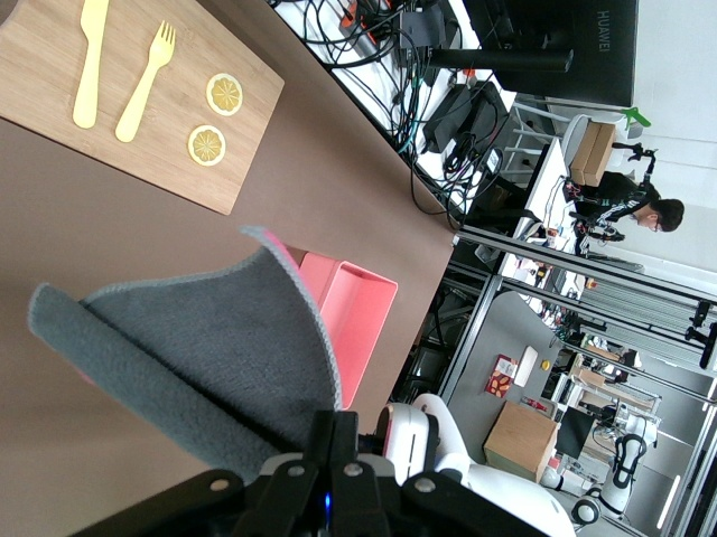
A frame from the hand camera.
**Let me know the depth of the spot at <141, 113>.
A: 567 mm B: 1039 mm**
A

**What distance separates the spot at <238, 503> from the camera?
A: 57 mm B: 107 mm**
B

**How far away does the spot at <223, 217> sit from the point where this was shot?
A: 458 mm B: 719 mm**
B

**depth check: the spot at <401, 455> vs the spot at <482, 352>, which is farther
A: the spot at <482, 352> B: the spot at <401, 455>**
A

**Which is closest to the camera between the spot at <396, 244> and the spot at <306, 248>?
A: the spot at <396, 244> B: the spot at <306, 248>**
B

**What's the length of the vector from the spot at <482, 352> to the spot at <223, 217>?
A: 1595 mm B: 3043 mm**
A

